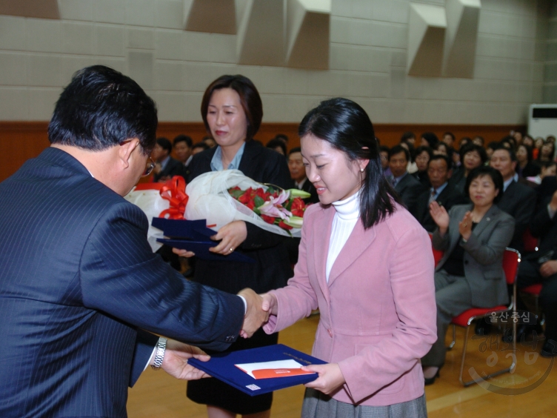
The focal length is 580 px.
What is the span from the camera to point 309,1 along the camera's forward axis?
8.83 metres

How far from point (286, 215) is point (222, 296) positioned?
849 millimetres

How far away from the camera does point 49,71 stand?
7.37m

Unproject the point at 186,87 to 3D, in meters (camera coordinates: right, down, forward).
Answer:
(-1.35, -1.77, 8.43)

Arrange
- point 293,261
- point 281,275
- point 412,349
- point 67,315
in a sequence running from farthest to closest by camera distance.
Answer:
point 293,261 → point 281,275 → point 412,349 → point 67,315

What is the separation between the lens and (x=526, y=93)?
1246 cm

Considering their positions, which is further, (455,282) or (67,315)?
(455,282)

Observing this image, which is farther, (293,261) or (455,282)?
(293,261)

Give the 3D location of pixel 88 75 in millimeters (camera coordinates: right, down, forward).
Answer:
(-395, -278, 1193)

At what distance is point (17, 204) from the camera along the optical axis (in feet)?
3.57

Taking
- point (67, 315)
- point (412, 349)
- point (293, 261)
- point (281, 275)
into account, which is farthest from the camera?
point (293, 261)

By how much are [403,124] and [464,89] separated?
66.5 inches

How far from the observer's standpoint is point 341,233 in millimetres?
1617

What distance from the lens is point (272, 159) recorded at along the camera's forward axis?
2.36 meters

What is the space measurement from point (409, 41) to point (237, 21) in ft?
11.8

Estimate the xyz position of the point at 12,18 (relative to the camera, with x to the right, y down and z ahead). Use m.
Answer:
(-3.28, -2.34, 7.07)

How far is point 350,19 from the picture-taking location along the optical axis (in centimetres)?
984

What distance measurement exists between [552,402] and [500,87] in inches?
391

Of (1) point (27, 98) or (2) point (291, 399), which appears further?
(1) point (27, 98)

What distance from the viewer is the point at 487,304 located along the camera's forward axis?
11.9 feet

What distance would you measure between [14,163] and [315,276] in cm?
687

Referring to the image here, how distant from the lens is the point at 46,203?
1.07m

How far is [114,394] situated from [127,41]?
24.4 ft
